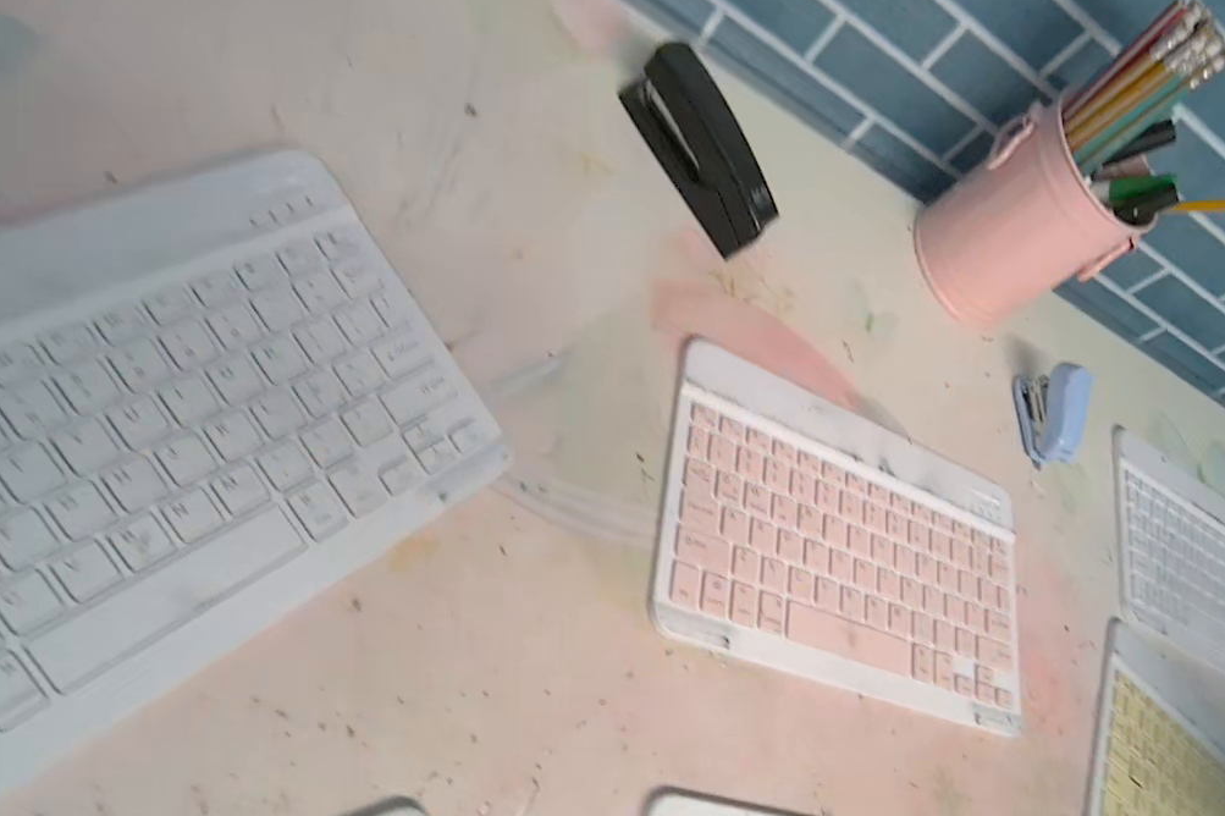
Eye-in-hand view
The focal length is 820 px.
Input: For a two-finger grasp, how wide is the pink-keyed keypad at pixel (815, 553)?
Output: Roughly 3.9 inches.
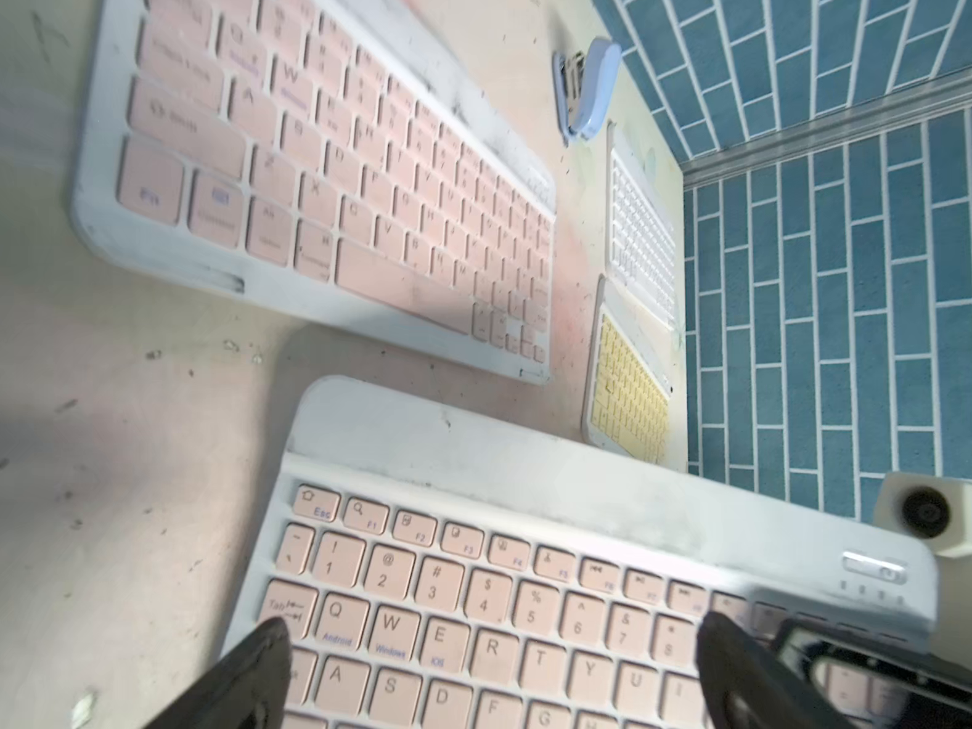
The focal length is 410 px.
Input: For a two-finger grasp, how wide is the blue stapler?
Output: Roughly 1.7 inches.
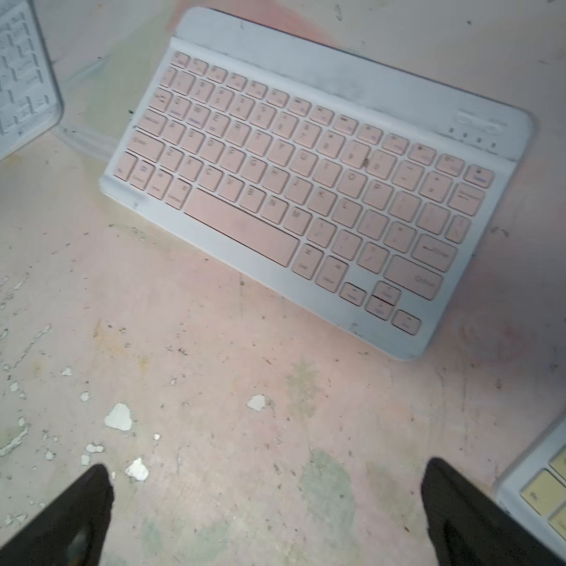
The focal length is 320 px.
Input: For a two-finger grasp, how wide is the thin white keyboard at pixel (356, 199)?
Output: Roughly 5.0 inches.
